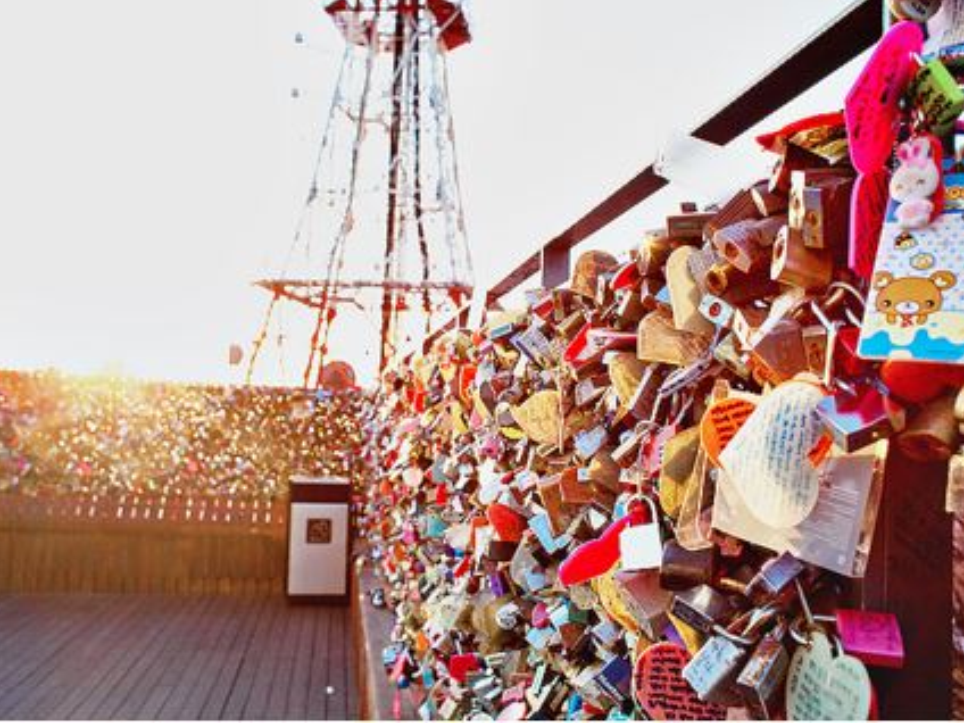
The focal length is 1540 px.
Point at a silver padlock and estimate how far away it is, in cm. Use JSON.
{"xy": [726, 655], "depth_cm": 100.8}
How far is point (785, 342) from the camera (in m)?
0.98
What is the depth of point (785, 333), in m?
0.98
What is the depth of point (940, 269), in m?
0.85
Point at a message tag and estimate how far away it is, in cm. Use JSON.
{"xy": [949, 278], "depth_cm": 84.3}
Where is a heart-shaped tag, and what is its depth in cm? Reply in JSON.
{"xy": [778, 455], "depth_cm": 95.9}
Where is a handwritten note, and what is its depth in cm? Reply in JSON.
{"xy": [821, 524], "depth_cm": 95.1}
